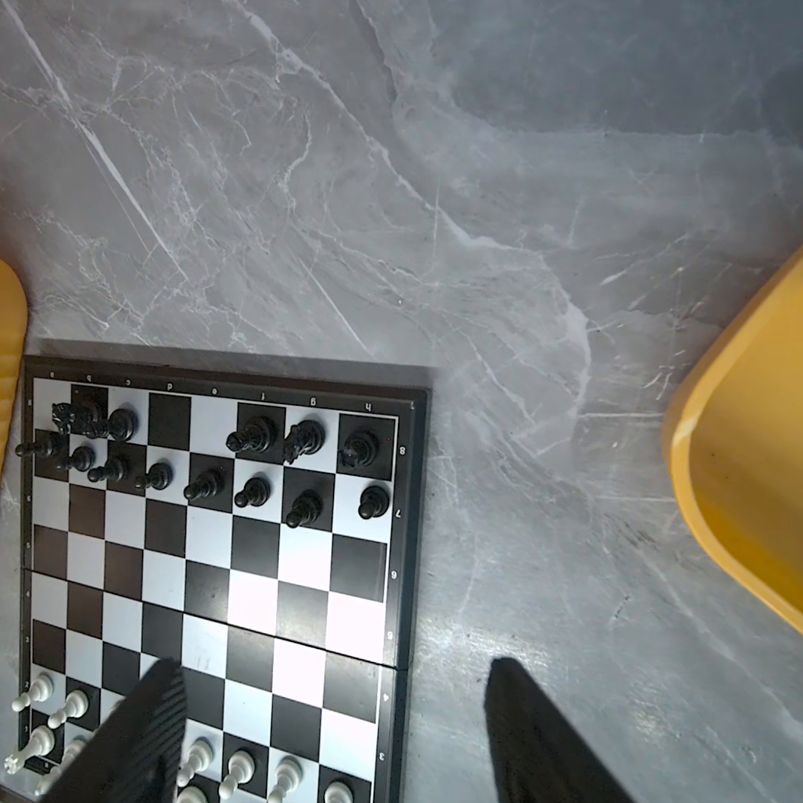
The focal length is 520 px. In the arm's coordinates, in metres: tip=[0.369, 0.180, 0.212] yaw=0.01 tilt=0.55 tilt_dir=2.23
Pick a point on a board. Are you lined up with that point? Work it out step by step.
Board: at (277, 607)
Going straight down, the gripper lands at: (455, 476)
Gap right in the picture ≈ -0.100 m
Gap up in the picture ≈ -0.076 m
Picture right, in the arm's axes = (cos(yaw), sin(yaw)) = (cos(0.01), sin(0.01)) = (1.000, 0.010)
Picture up, in the arm's axes = (-sin(yaw), cos(yaw)) = (-0.010, 1.000)
Move = gap right * picture right + gap up * picture up = -0.100 * (1.000, 0.010) + (-0.076) * (-0.010, 1.000) = (-0.099, -0.077) m
Target = tip + move = (0.369, 0.180) + (-0.099, -0.077) = (0.270, 0.103) m
Length of the move = sqrt((-0.099)^2 + (-0.077)^2) = 0.125 m
Lined up (within 0.02 m)? 0.125 >= 0.02, so no
